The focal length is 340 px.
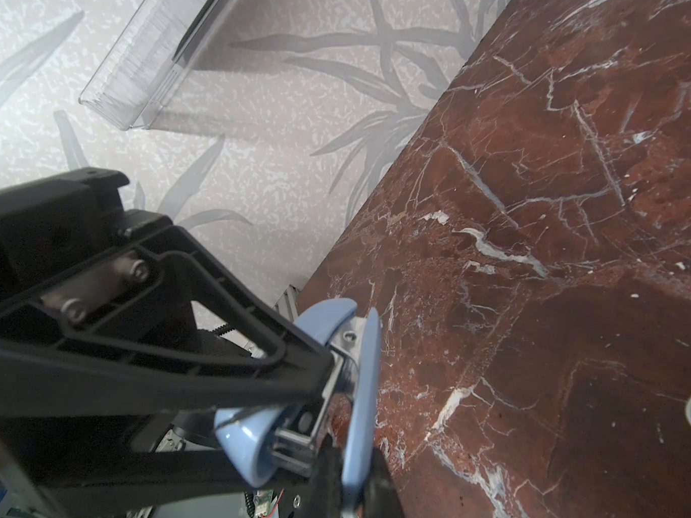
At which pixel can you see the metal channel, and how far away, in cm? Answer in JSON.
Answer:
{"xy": [294, 434], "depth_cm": 8.5}

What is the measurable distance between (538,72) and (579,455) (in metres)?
0.38

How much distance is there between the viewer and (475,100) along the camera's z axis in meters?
0.48

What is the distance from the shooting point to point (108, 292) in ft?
0.33

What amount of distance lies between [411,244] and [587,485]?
27.7cm

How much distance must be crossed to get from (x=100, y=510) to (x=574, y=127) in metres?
0.39

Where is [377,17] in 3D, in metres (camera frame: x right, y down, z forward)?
(0.053, -0.377, 0.581)

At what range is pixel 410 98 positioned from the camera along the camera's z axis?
63.2cm

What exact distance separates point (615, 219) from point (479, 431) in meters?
0.16

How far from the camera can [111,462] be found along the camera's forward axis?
0.316 feet

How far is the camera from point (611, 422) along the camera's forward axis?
17.5 centimetres

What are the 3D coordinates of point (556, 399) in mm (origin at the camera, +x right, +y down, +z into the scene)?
(126, 79, 201)

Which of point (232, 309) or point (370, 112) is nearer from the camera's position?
point (232, 309)

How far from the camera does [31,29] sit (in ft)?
1.57

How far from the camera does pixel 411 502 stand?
23.8cm

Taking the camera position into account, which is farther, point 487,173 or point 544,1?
point 544,1

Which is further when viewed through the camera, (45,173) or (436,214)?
(45,173)

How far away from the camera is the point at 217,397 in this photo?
79 millimetres
